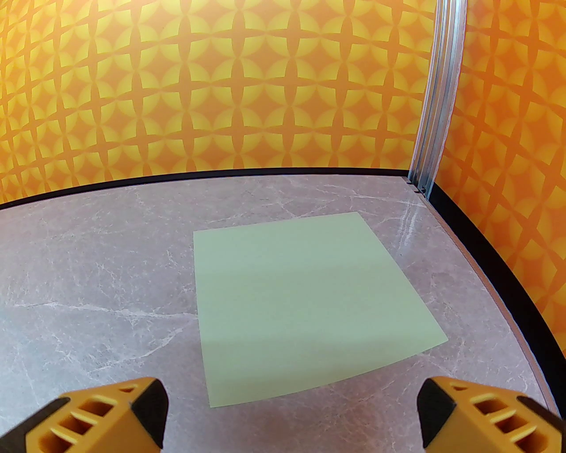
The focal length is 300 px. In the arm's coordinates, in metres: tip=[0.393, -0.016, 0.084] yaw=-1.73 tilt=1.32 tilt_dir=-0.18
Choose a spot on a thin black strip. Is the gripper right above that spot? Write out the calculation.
Thin black strip: pixel (508, 283)
Spot straight below the gripper: (280, 436)
Error right in the picture ≈ 0.262 m
Error up in the picture ≈ 0.135 m
Picture right, in the arm's axes = (cos(yaw), sin(yaw)) = (cos(-1.73), sin(-1.73)) = (-0.159, -0.987)
Picture up, in the arm's axes = (-sin(yaw), cos(yaw)) = (0.987, -0.159)
Move = error right * picture right + error up * picture up = 0.262 * (-0.159, -0.987) + 0.135 * (0.987, -0.159) = (0.092, -0.280) m
Goal = tip + move = (0.393, -0.016) + (0.092, -0.280) = (0.485, -0.296) m
Length of the move = sqrt(0.092^2 + (-0.280)^2) = 0.295 m
Lined up (within 0.02 m)? 0.295 >= 0.02, so no
